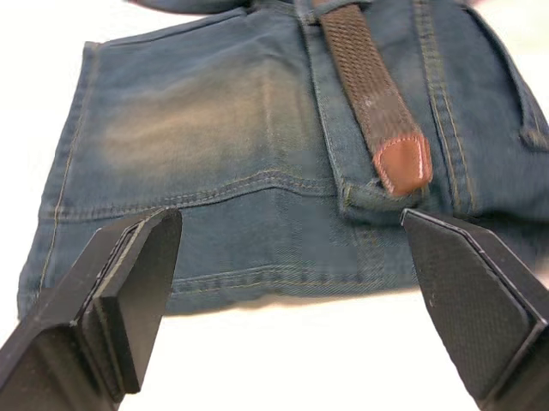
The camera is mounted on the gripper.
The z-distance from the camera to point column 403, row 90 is 9.8 inches.
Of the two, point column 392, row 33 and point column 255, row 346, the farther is point column 392, row 33.
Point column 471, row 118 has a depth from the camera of 8.9 inches.
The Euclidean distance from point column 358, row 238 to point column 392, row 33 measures 6.9 inches.
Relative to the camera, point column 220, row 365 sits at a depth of 8.1 inches.
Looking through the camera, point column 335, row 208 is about 9.0 inches away.
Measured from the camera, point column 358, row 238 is 8.6 inches away.
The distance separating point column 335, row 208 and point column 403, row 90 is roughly 4.1 inches.
